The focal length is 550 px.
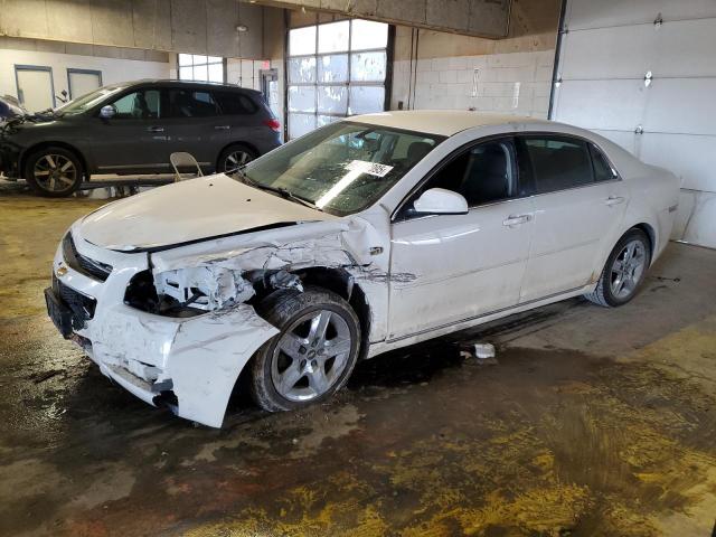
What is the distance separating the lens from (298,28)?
1489 centimetres

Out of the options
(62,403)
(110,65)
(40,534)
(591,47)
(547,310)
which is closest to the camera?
(40,534)

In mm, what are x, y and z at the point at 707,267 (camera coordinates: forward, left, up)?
(6270, -3960, 6)

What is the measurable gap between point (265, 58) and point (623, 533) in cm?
1606

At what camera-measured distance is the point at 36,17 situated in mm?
11906

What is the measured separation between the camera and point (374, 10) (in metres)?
7.77

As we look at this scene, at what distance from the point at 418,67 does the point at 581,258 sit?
8.44 meters

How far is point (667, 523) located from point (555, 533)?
512mm

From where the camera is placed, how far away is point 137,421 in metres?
2.82

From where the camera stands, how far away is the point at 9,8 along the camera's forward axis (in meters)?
11.6

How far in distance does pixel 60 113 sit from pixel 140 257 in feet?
22.5

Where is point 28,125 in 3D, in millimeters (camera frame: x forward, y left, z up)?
(7723, 4597, 1990)

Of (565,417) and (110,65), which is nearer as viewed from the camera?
(565,417)

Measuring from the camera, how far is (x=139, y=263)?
249 centimetres

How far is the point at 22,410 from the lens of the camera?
287cm

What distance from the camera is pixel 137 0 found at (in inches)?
520

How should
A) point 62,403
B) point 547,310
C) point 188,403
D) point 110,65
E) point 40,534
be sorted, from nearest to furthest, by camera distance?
point 40,534 < point 188,403 < point 62,403 < point 547,310 < point 110,65

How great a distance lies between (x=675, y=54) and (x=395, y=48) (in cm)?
613

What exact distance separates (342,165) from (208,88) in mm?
6283

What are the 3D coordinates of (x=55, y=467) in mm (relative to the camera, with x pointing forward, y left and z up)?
(2447, 1338, -878)

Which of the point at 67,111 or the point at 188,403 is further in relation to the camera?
the point at 67,111

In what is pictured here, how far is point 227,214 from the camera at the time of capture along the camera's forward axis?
2881mm
